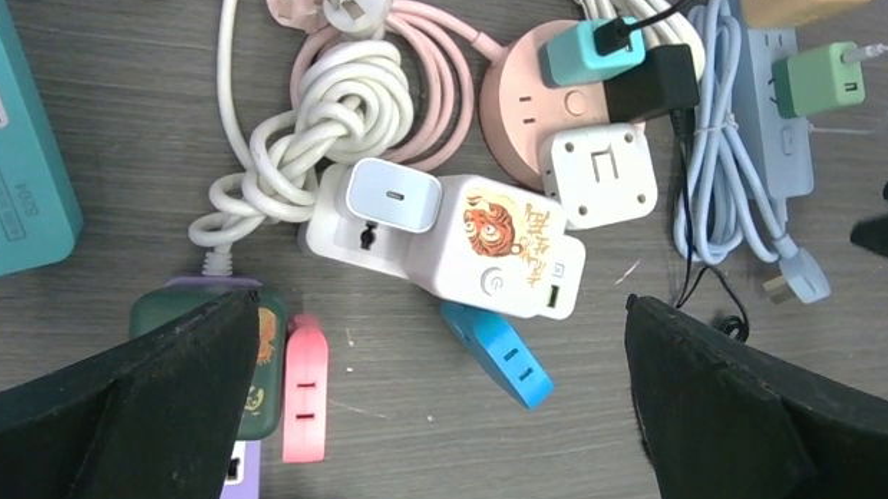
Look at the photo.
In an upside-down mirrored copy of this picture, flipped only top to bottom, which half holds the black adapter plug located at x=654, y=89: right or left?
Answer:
right
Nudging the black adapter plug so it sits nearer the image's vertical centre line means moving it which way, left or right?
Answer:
left
